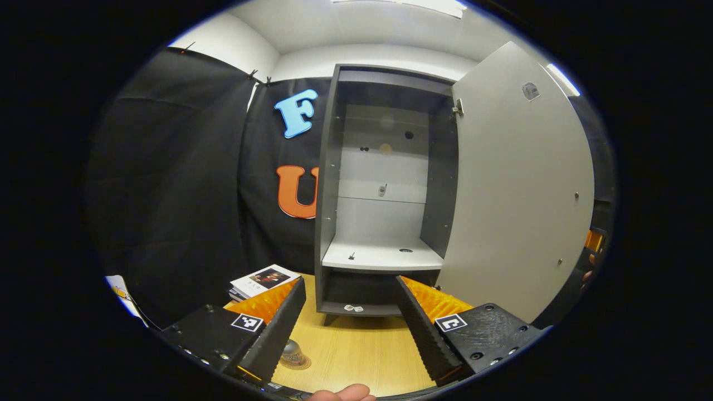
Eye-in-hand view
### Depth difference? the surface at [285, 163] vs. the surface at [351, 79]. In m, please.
0.48

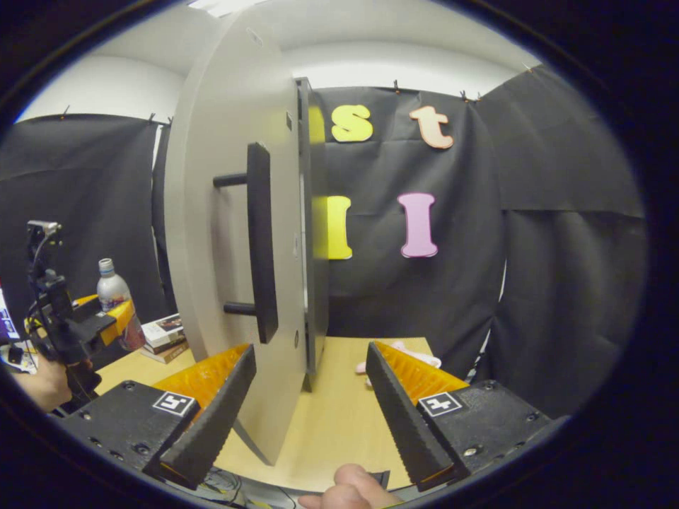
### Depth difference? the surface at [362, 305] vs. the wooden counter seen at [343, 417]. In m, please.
0.50

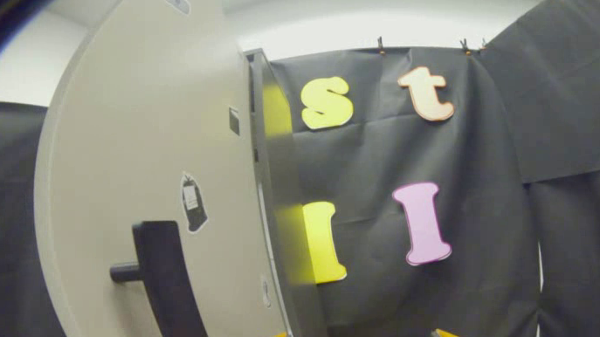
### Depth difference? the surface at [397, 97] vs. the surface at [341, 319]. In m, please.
0.22

